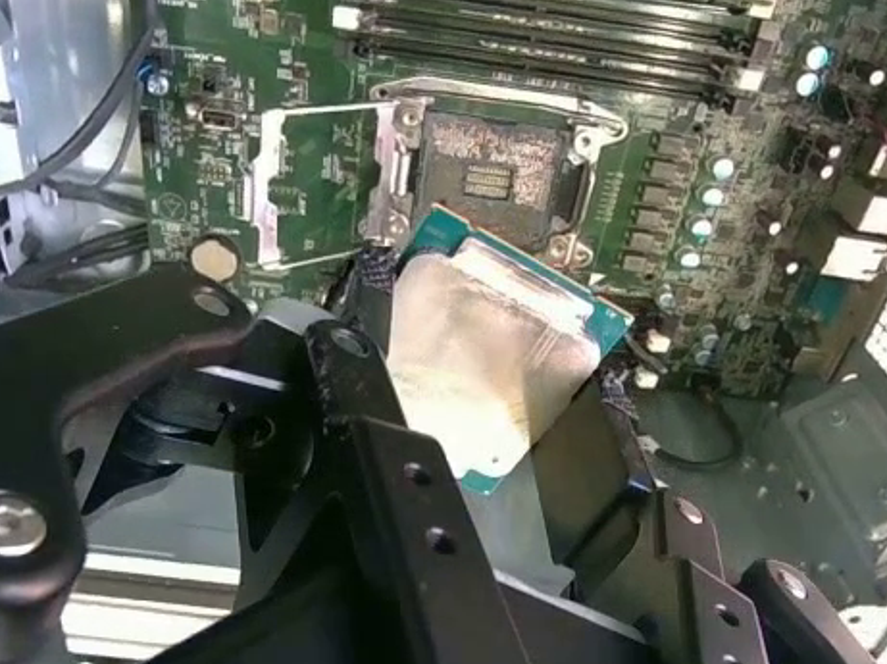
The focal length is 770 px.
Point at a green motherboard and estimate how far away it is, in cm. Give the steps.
Position in the image: (643, 110)
Opposite edges: (147, 167), (855, 167)
Size in the image = 855 − 147 = 708 px
Actual size ≈ 28.9 cm
Depth = focal length × actual size / size in the image = 770 × 28.9 / 708 = 31.4 cm
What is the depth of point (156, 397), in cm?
10.0
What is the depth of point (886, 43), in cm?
28.1
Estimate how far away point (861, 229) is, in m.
0.29
